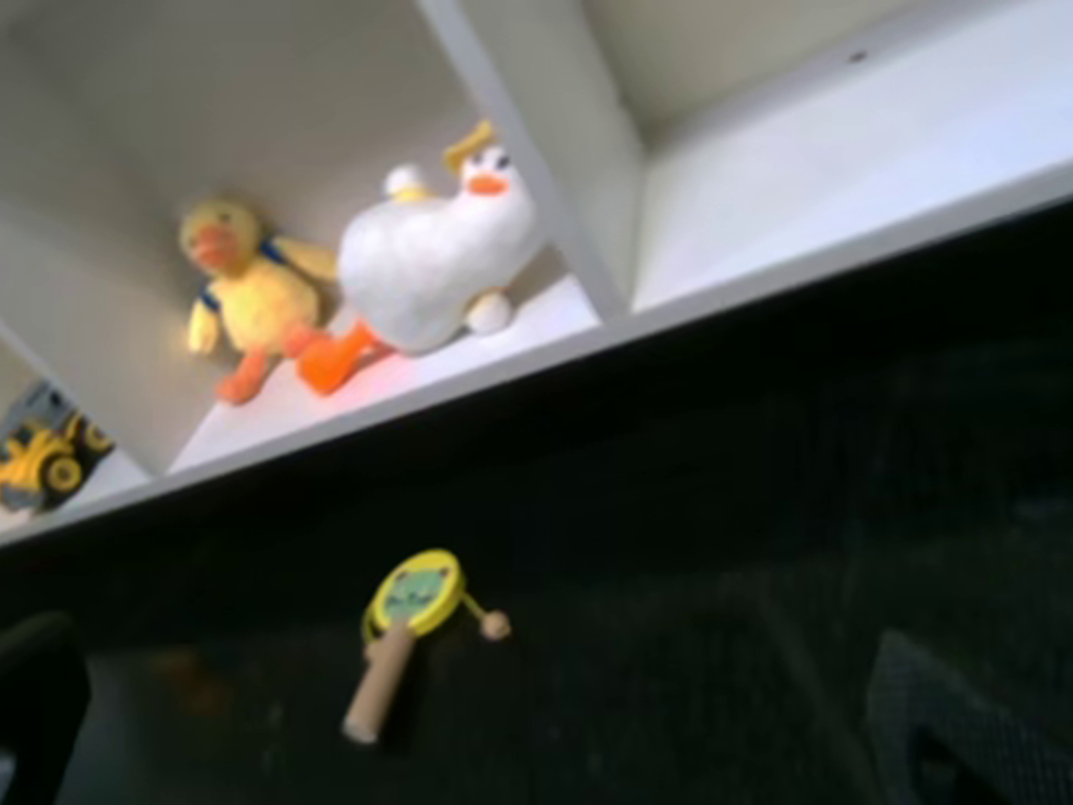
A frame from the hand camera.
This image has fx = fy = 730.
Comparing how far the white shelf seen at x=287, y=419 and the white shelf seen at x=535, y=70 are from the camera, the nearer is the white shelf seen at x=535, y=70.
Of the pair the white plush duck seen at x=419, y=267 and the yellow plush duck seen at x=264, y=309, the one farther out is the yellow plush duck.
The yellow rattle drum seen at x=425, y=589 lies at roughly 0.364 metres from the camera.
